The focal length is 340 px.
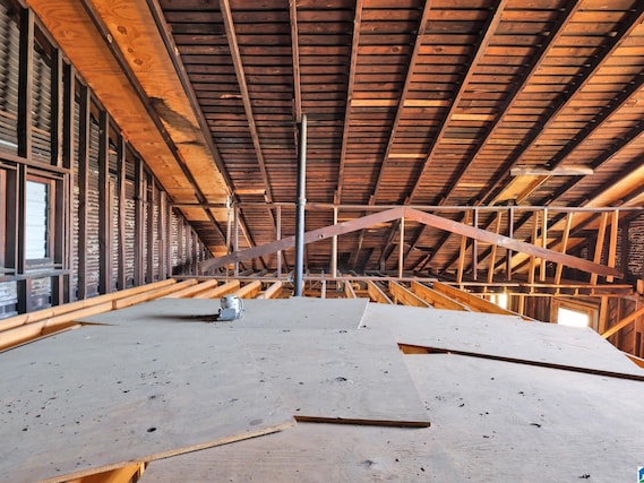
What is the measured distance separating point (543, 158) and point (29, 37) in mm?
6585

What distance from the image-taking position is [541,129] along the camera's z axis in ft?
15.3

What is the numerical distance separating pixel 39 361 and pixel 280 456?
1470 millimetres

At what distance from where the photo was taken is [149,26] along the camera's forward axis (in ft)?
11.3

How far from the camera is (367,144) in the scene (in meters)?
5.12

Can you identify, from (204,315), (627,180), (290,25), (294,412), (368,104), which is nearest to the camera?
(294,412)

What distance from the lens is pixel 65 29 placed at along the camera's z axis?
351cm

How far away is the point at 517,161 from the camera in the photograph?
5.28 meters

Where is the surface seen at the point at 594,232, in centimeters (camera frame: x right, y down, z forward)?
(568, -19, 726)

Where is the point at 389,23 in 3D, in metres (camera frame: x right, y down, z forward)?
(0.69, -2.23, 3.53)

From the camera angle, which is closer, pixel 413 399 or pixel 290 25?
pixel 413 399

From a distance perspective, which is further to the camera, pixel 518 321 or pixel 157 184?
pixel 157 184

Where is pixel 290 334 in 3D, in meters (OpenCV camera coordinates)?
(-0.21, 0.61, 2.26)

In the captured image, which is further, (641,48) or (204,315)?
(641,48)

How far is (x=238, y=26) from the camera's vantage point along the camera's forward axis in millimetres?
3516

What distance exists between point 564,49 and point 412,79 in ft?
5.14

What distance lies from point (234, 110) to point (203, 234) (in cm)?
355

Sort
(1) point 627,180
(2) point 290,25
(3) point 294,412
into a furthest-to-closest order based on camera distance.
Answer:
1. (1) point 627,180
2. (2) point 290,25
3. (3) point 294,412

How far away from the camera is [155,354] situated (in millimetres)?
1842

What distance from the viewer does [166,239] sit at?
239 inches

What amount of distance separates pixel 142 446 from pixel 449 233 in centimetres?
678

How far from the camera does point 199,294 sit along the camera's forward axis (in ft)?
14.1

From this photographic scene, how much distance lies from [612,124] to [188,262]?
717 cm
